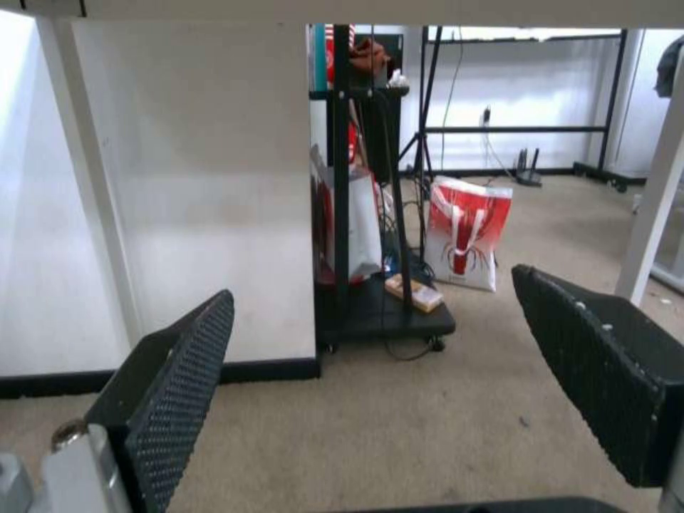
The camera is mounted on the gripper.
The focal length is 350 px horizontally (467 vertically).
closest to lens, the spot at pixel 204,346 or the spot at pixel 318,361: spot at pixel 204,346
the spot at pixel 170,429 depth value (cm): 8
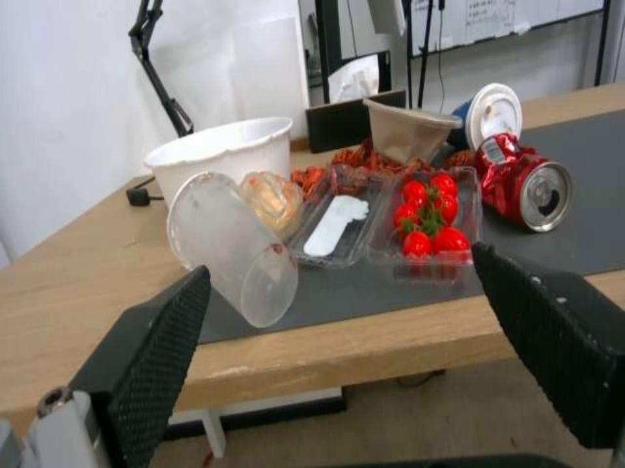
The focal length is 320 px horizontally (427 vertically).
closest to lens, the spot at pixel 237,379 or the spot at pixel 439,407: spot at pixel 237,379
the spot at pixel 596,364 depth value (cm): 7
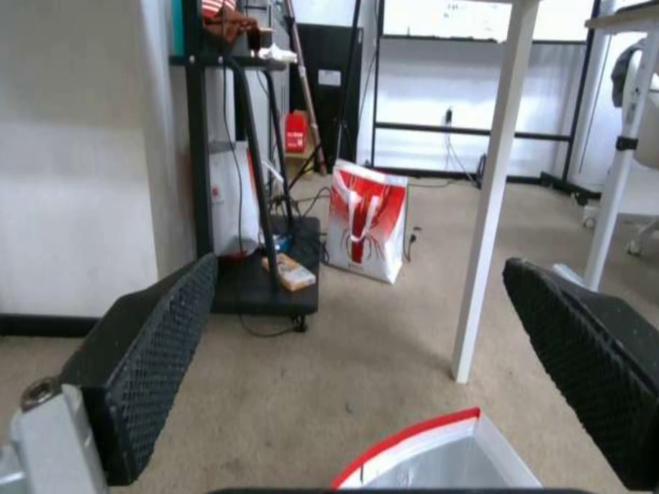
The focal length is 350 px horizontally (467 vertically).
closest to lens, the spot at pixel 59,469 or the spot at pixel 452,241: spot at pixel 59,469
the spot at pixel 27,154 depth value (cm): 80
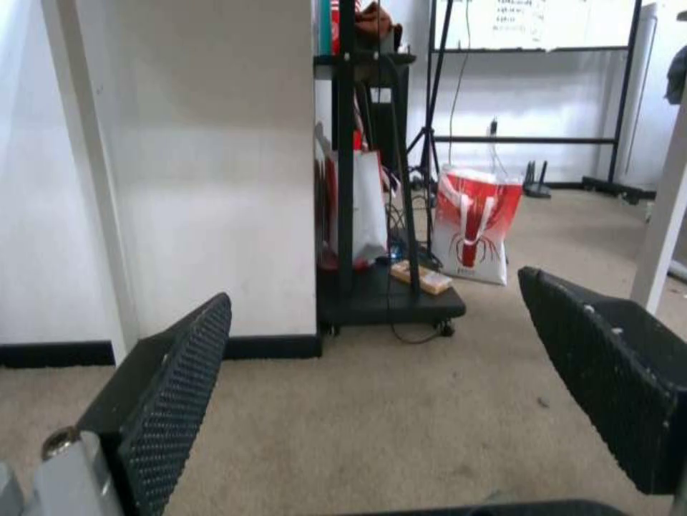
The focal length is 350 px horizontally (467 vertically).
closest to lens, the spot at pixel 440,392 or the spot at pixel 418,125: spot at pixel 440,392
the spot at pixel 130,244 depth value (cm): 78
